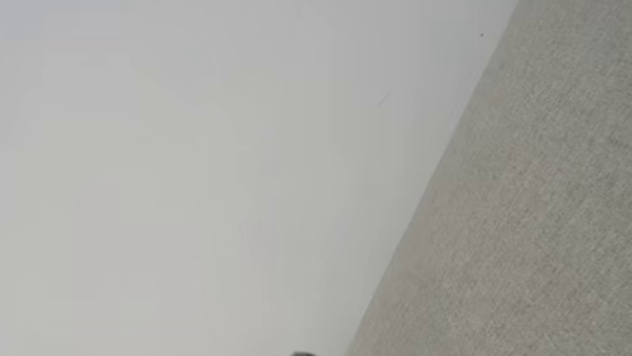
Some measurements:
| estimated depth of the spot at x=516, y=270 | 27.5 cm |
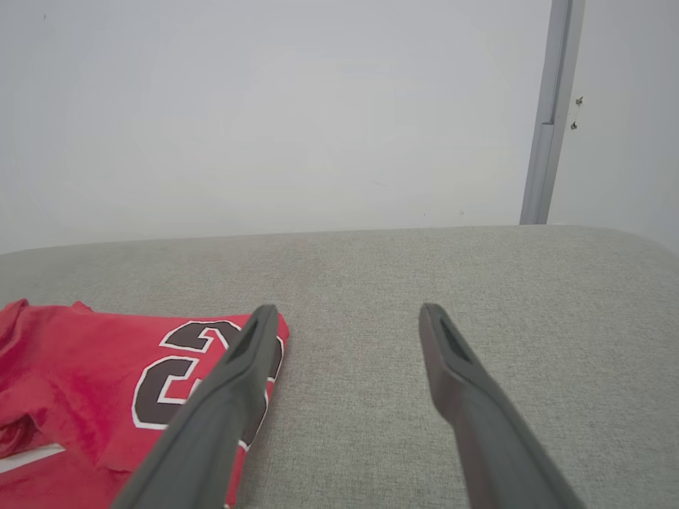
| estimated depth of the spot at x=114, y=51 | 55.3 cm |
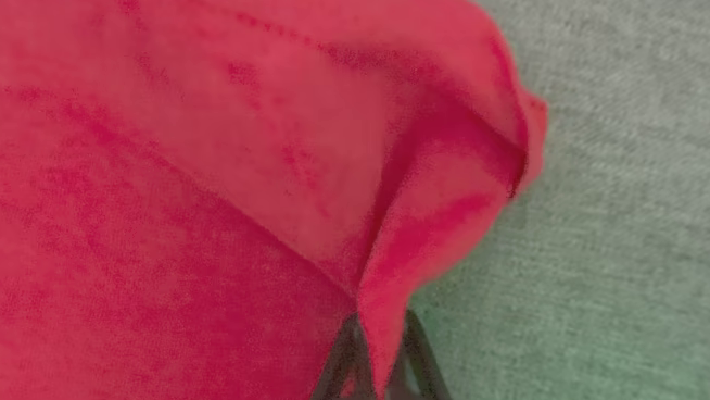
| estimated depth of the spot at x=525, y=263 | 10.8 cm |
